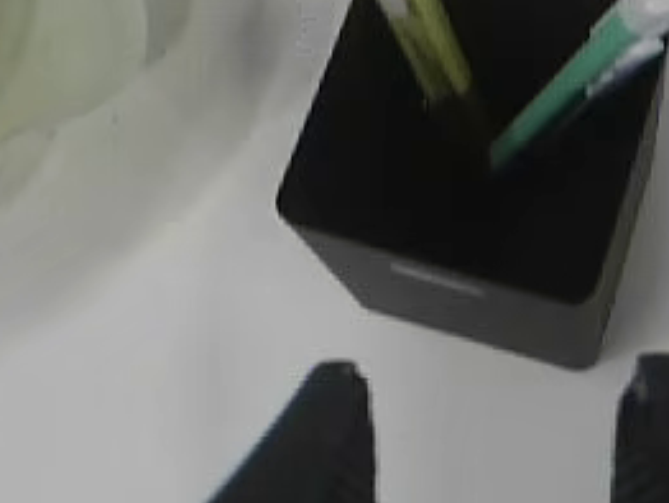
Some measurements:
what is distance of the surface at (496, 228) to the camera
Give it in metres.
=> 0.363 m
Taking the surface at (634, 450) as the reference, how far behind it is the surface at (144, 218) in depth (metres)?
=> 0.297 m
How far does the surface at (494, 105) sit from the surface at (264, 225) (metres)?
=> 0.085 m
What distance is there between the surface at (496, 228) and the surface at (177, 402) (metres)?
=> 0.107 m
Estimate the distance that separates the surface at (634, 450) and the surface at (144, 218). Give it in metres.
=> 0.310 m
